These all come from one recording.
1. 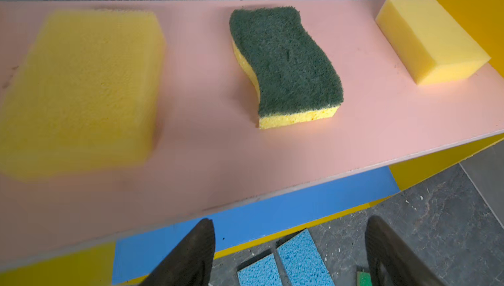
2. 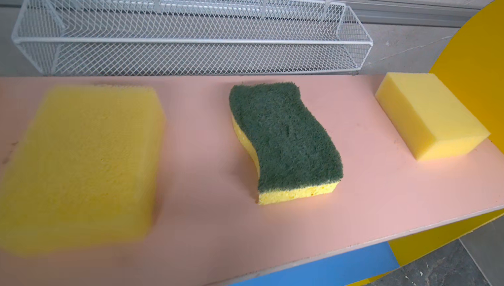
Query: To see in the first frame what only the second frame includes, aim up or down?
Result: up
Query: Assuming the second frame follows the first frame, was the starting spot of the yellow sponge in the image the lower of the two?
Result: no
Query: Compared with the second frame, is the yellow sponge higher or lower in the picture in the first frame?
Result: higher
